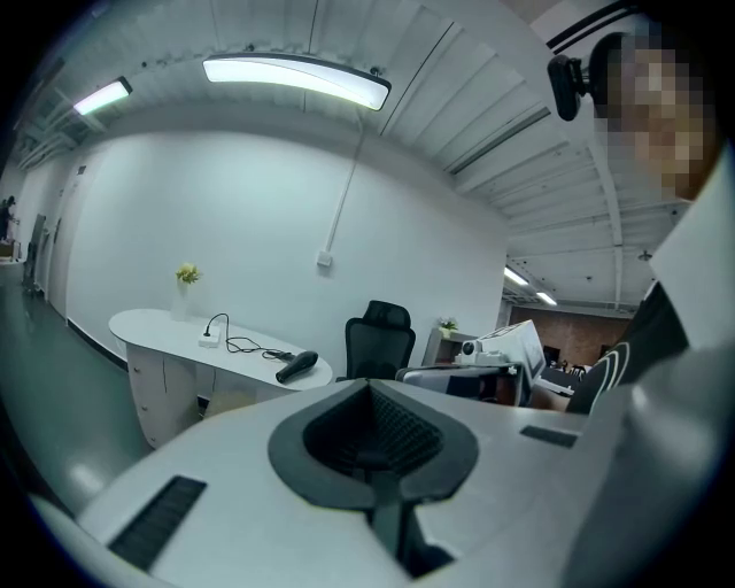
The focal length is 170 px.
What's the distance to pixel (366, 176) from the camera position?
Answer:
Pixel (366, 176) sits 1.26 metres from the camera.
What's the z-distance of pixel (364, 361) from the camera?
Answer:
The distance between the camera and pixel (364, 361) comes out to 1.09 metres.
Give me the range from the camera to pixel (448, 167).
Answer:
The distance between the lens and pixel (448, 167) is 1.45 metres.
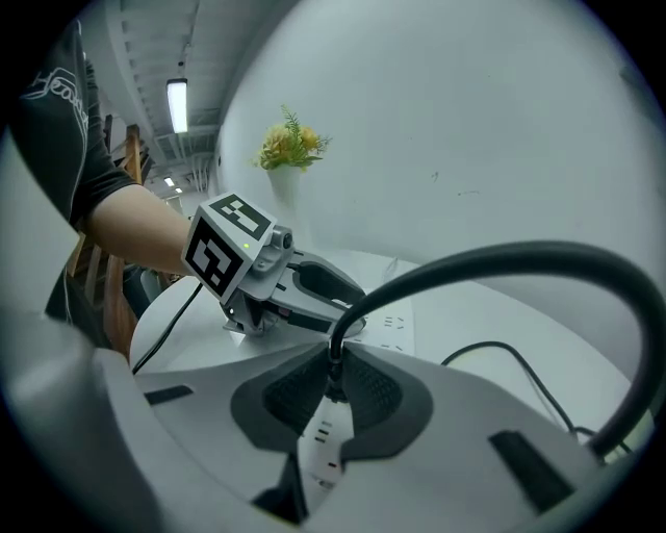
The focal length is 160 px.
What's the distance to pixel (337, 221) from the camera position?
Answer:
Pixel (337, 221) sits 0.56 metres from the camera.
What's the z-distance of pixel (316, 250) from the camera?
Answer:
The distance between the camera and pixel (316, 250) comes out to 0.50 metres.
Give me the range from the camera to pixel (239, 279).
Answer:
The distance between the lens and pixel (239, 279) is 0.10 metres.
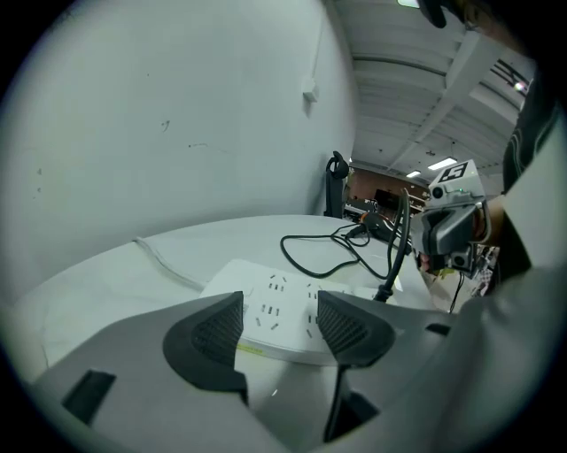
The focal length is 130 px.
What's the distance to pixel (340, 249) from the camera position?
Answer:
Pixel (340, 249) sits 0.31 metres from the camera.
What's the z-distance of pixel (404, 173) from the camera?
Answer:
The distance between the camera and pixel (404, 173) comes out to 3.16 metres.
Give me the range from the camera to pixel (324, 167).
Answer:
The distance between the lens and pixel (324, 167) is 1.01 metres.
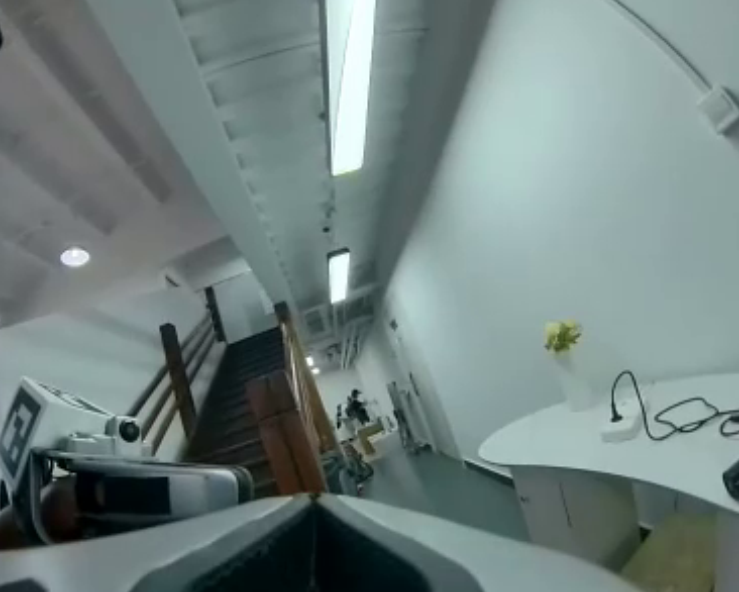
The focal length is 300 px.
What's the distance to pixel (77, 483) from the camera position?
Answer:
Pixel (77, 483) sits 0.09 metres from the camera.
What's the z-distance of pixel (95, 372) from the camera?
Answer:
The distance between the camera and pixel (95, 372) comes out to 1.86 metres.
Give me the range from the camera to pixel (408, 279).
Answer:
The distance between the lens and pixel (408, 279) is 3.10 metres.
